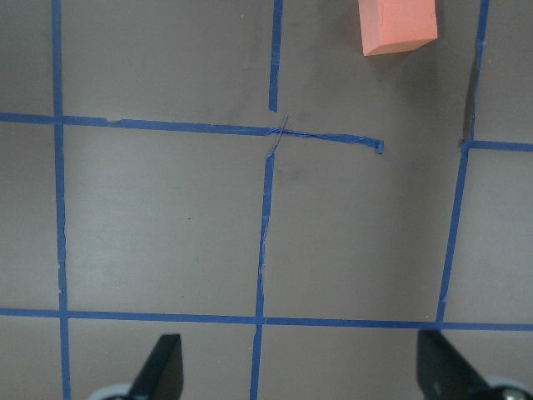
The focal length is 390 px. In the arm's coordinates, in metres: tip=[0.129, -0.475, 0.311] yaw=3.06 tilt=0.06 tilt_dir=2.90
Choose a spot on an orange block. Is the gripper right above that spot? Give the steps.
Orange block: pixel (395, 25)
Spot straight below the gripper: (265, 219)
Error right in the picture ≈ 0.133 m
Error up in the picture ≈ 0.205 m
Picture right, in the arm's axes = (cos(yaw), sin(yaw)) = (cos(3.06), sin(3.06)) = (-0.997, 0.082)
Picture up, in the arm's axes = (-sin(yaw), cos(yaw)) = (-0.082, -0.997)
Move = error right * picture right + error up * picture up = 0.133 * (-0.997, 0.082) + 0.205 * (-0.082, -0.997) = (-0.149, -0.193) m
New position = tip + move = (0.129, -0.475) + (-0.149, -0.193) = (-0.020, -0.668) m
Length of the move = sqrt((-0.149)^2 + (-0.193)^2) = 0.244 m
Lined up (within 0.02 m)? 0.244 >= 0.02, so no
